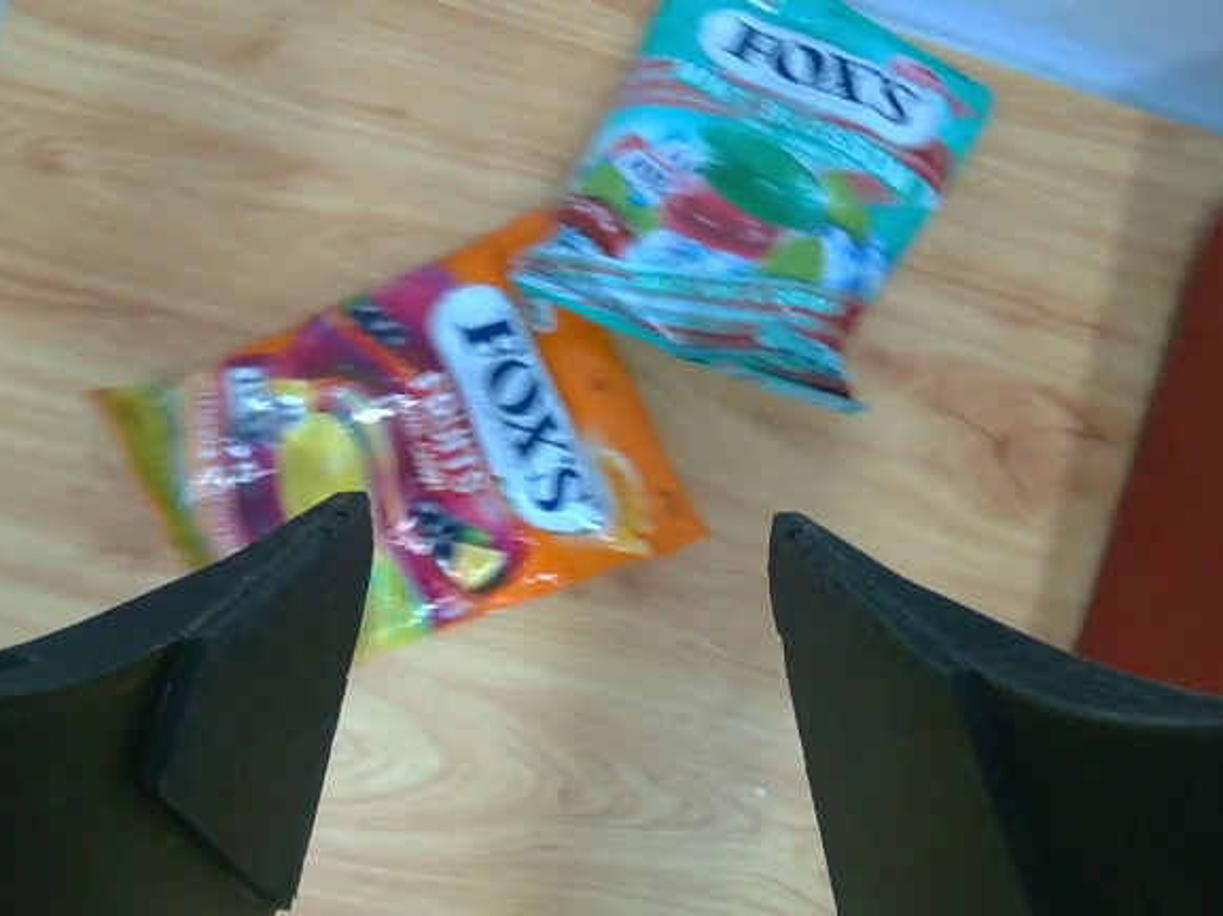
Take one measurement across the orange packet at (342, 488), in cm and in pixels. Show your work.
Real span ≈ 16.5 cm
Edge pixels: (188, 552), (625, 372)
Apparent span = √((625 − 188)² + (552 − 372)²) = 473 px
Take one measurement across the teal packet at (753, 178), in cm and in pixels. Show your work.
Real span ≈ 12.1 cm
Edge pixels: (615, 104), (901, 257)
Apparent span = √((901 − 615)² + (257 − 104)²) = 324 px
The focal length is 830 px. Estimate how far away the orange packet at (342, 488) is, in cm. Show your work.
Distance from the camera = focal length × real span / apparent span = 830 × 16.5 / 473 = 29.0 cm
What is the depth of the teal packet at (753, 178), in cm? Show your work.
Distance from the camera = focal length × real span / apparent span = 830 × 12.1 / 324 = 31.0 cm
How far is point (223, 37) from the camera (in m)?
0.32
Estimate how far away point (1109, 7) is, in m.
0.31
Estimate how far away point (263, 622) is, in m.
0.10
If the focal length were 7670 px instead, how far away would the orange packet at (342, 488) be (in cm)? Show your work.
Distance from the camera = focal length × real span / apparent span = 7670 × 16.5 / 473 = 267.6 cm
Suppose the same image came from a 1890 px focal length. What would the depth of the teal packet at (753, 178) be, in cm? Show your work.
Distance from the camera = focal length × real span / apparent span = 1890 × 12.1 / 324 = 70.6 cm
